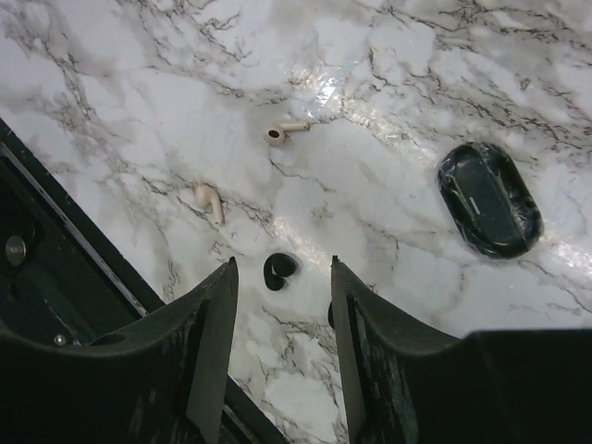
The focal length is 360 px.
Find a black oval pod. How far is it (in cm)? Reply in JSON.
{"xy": [490, 203], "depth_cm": 18.7}
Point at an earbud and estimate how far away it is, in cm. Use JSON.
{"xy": [274, 136], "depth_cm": 24.8}
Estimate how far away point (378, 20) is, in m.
0.232
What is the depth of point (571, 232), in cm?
19.6
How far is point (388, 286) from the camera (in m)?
0.232
